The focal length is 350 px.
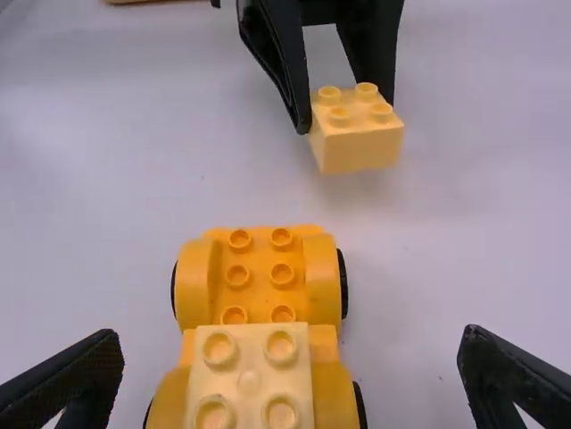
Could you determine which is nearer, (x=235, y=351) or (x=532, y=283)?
(x=235, y=351)

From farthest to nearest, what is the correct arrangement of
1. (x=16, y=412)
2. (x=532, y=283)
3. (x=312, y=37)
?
(x=312, y=37), (x=532, y=283), (x=16, y=412)

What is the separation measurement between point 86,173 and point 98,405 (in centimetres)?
14.7

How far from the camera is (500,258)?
149 millimetres

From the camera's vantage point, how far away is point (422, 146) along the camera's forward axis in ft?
0.644

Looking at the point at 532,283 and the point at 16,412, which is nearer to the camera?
the point at 16,412

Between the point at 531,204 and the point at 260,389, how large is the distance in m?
0.156

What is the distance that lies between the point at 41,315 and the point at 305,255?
114 millimetres

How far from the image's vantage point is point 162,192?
183 millimetres

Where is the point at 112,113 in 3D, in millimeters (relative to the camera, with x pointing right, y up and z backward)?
(-115, 69, -230)

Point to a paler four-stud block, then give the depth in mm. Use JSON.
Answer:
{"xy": [249, 381], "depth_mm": 86}

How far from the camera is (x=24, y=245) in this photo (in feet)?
0.543

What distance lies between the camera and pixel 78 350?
3.09 inches

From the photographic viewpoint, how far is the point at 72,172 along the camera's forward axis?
0.645 ft

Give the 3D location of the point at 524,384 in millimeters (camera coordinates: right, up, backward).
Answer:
(47, -33, -69)

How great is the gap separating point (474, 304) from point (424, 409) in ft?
0.152

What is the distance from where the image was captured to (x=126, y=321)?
0.140 m

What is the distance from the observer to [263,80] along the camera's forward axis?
24.7 cm
